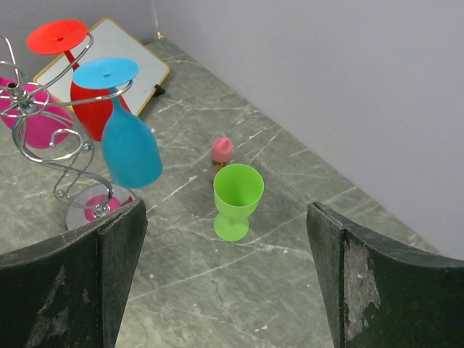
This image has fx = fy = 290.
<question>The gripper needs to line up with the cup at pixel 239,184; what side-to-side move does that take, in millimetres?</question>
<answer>Right by 6 millimetres</answer>
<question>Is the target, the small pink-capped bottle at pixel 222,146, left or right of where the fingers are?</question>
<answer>Left</answer>
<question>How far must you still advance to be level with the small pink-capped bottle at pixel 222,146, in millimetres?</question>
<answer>~309 millimetres</answer>
